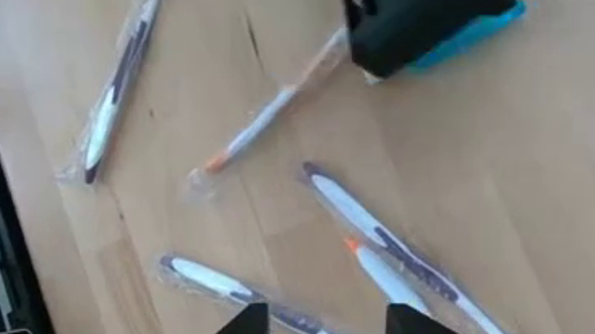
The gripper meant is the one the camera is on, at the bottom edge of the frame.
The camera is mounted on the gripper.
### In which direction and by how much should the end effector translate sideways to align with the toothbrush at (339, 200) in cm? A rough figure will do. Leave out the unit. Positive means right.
2

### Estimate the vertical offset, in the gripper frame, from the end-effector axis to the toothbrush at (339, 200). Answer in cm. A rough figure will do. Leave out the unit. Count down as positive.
3

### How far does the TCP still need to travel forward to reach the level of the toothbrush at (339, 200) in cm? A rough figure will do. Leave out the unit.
21

